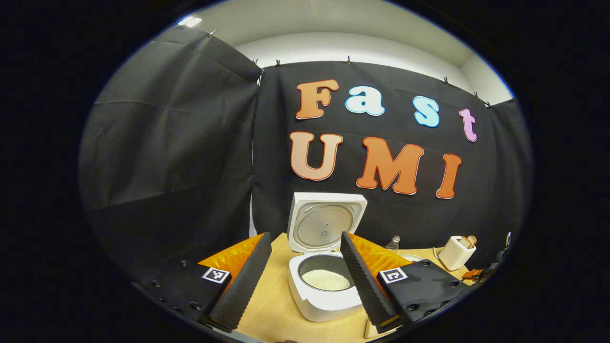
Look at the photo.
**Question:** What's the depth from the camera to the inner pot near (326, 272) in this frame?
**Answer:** roughly 430 mm

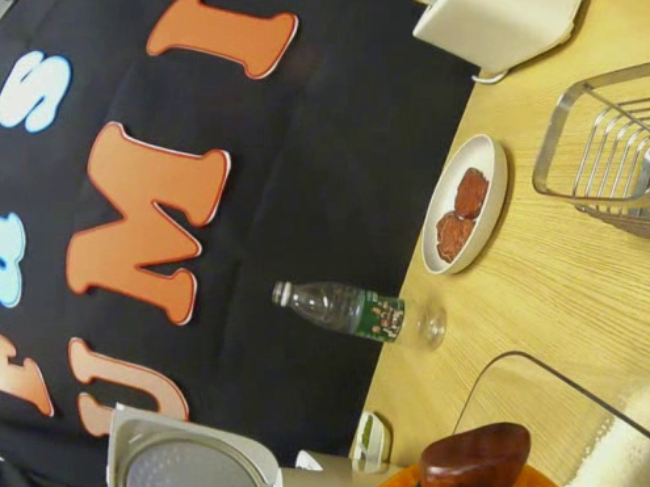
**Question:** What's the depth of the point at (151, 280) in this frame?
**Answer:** roughly 791 mm

